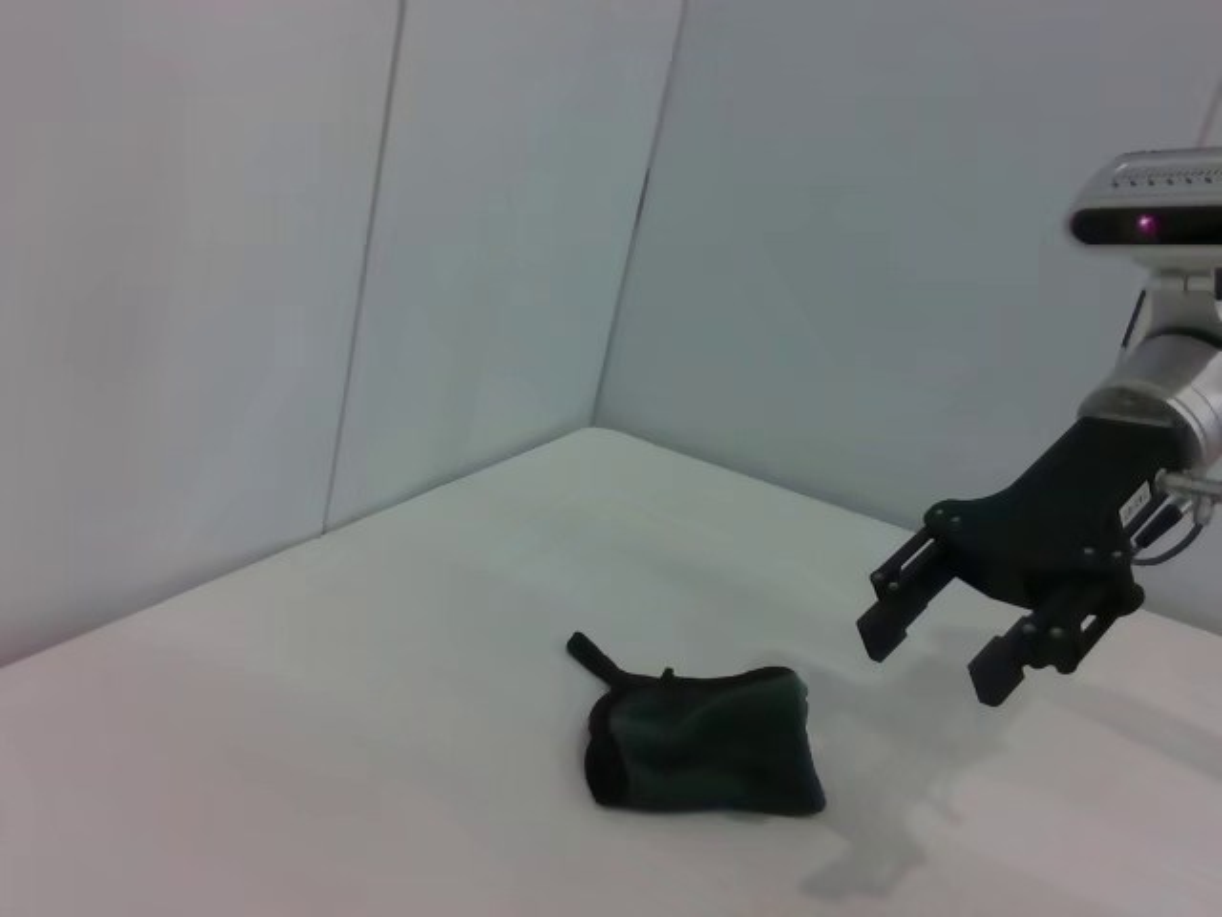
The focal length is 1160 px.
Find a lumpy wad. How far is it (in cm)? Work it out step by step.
Location: (705, 742)
Edges: (588, 722), (806, 728)
Size in the image = √((806 − 588)² + (728 − 722)²) = 218 px
Real size ≈ 10.2 cm
Depth = focal length × real size ÷ size in the image = 1160 × 10.2 ÷ 218 = 54.3 cm
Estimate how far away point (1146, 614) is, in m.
0.882
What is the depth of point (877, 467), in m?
0.948
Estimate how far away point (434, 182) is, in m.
0.679
